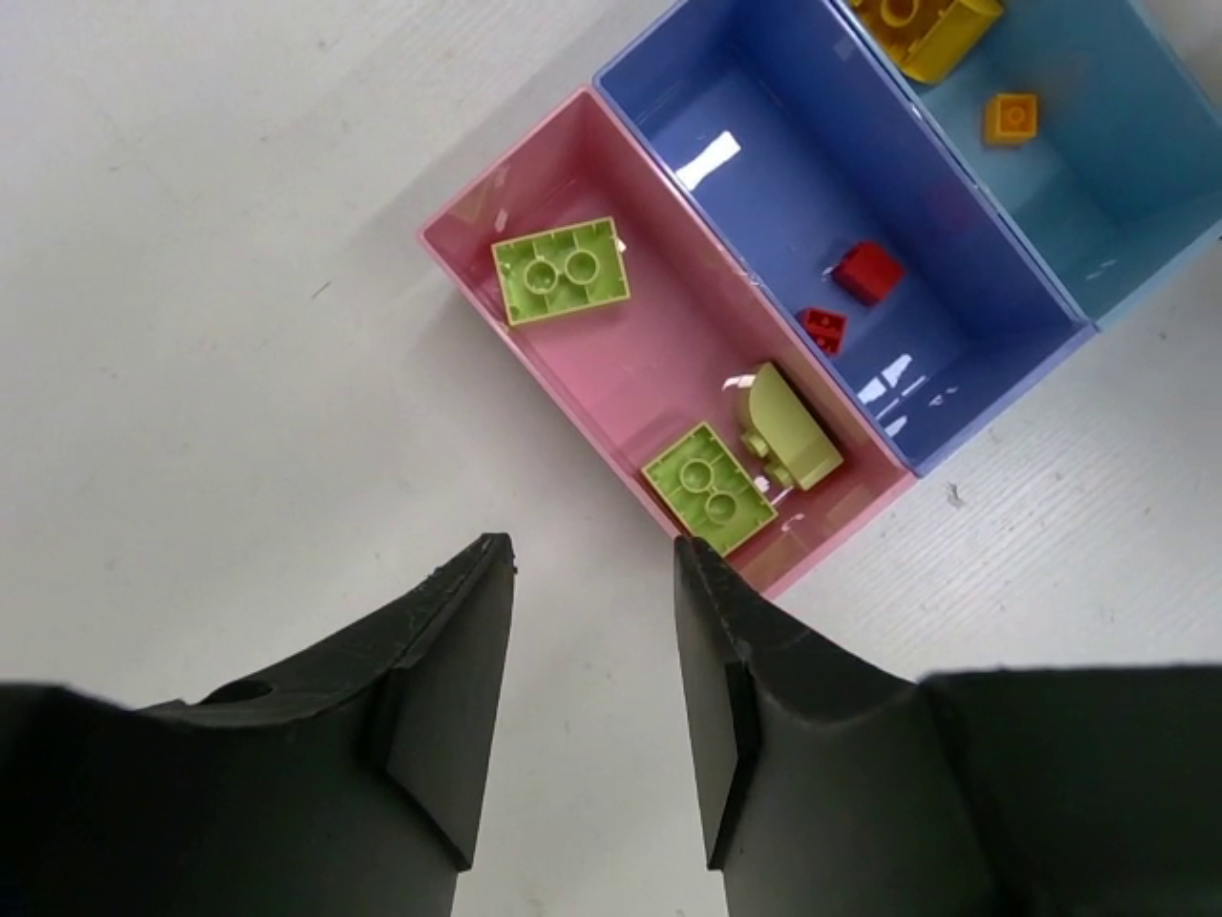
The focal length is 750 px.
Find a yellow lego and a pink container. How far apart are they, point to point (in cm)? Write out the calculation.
Yellow lego: pixel (1012, 113), depth ≈ 29.4 cm
Pink container: pixel (642, 367), depth ≈ 30.9 cm
Offset in the image plane ≈ 17.7 cm
Depth offset = 30.9 - 29.4 = 1.5 cm
Straight-line distance = sqrt(offset in the image plane^2 + depth offset^2) = sqrt(17.7^2 + 1.5^2) = 17.8 cm
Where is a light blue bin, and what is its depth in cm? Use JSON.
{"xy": [1114, 195], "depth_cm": 29.2}
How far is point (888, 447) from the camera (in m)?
0.244
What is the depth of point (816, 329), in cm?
28.7
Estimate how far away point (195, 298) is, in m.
0.310
